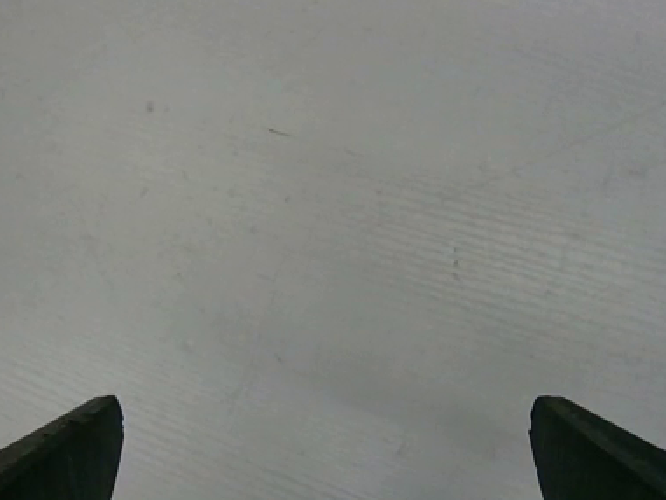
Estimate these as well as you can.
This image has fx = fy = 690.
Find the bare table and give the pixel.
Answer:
(x=324, y=145)
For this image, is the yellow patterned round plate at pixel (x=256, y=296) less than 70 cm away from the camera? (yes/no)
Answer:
not found
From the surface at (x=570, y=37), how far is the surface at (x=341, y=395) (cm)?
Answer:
17.6
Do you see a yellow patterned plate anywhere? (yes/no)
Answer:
no
